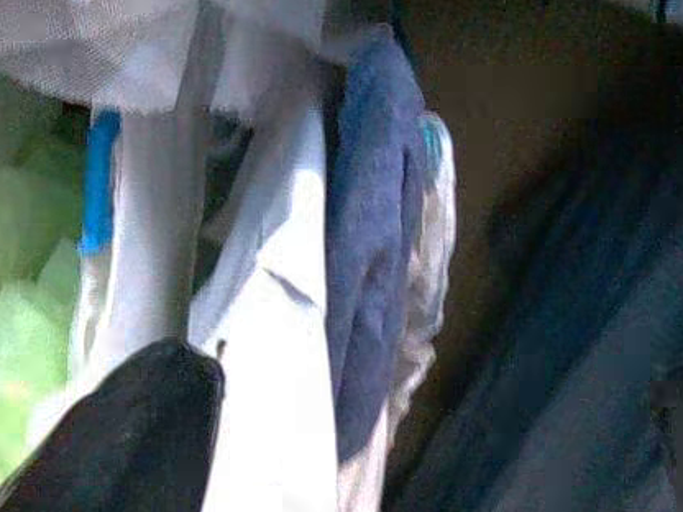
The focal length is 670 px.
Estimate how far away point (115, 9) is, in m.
0.155
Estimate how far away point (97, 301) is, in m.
0.235
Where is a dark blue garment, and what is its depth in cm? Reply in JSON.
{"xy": [378, 169], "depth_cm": 19.2}
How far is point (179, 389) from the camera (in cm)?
8.3
